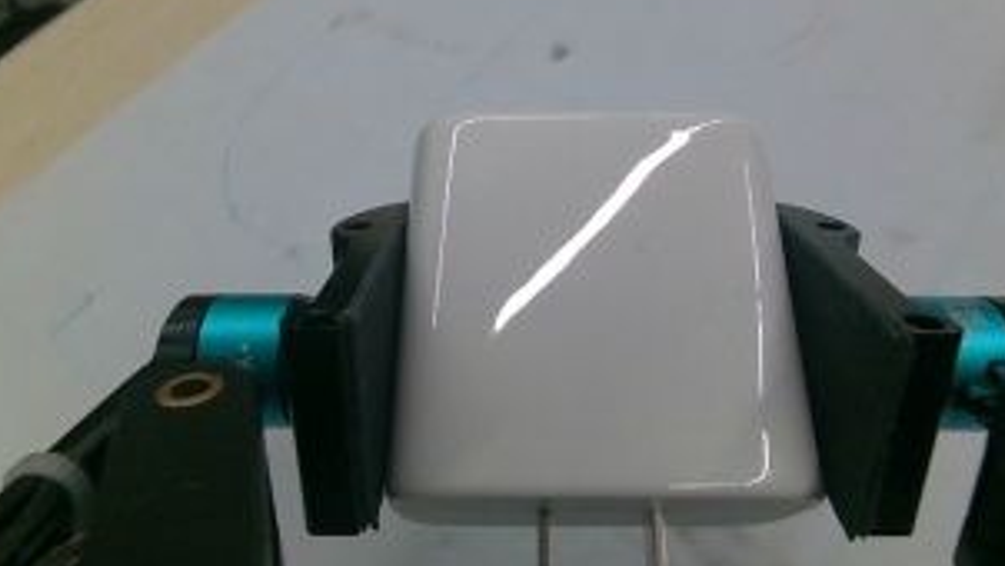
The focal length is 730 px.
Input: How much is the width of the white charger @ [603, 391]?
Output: roughly 5 cm
